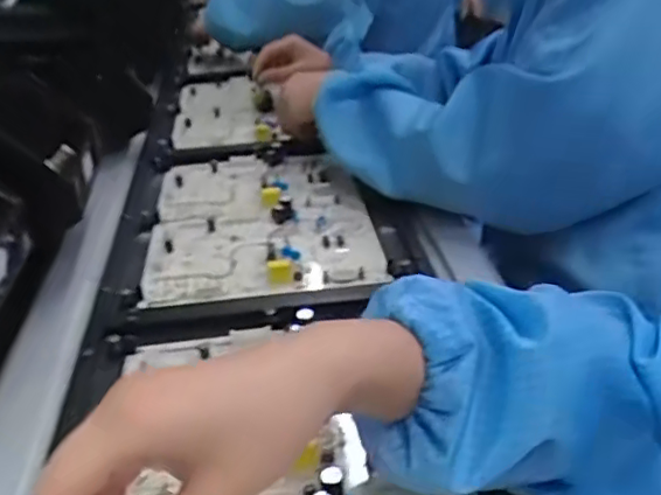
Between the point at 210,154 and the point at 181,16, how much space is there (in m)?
0.549

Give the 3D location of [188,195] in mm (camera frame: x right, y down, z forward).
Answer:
(-144, -53, 708)

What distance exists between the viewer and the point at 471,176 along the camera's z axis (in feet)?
1.906

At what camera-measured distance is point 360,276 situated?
55.0cm

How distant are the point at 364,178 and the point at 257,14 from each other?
521 millimetres

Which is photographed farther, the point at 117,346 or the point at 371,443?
the point at 117,346

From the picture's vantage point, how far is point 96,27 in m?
1.126

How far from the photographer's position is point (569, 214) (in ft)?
2.035

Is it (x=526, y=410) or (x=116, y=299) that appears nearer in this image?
(x=526, y=410)

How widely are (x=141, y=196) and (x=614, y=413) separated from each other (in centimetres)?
50.9

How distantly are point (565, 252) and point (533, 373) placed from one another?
0.357m

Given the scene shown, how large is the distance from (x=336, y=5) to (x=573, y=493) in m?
0.825

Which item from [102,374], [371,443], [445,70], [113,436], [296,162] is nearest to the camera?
[113,436]

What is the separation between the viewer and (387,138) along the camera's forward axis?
2.095ft

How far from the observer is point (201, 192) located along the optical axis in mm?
713

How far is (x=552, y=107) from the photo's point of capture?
0.529 metres

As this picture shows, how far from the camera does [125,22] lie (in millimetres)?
1138

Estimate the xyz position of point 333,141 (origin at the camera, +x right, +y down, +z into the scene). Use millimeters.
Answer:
(3, -101, 666)

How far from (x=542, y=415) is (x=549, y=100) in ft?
0.955

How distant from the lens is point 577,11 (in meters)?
0.560

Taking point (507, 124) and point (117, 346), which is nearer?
point (117, 346)

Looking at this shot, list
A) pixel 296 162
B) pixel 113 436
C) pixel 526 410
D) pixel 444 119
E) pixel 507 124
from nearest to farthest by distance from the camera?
pixel 113 436, pixel 526 410, pixel 507 124, pixel 444 119, pixel 296 162

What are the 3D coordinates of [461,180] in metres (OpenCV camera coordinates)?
(0.110, -0.056, 0.586)
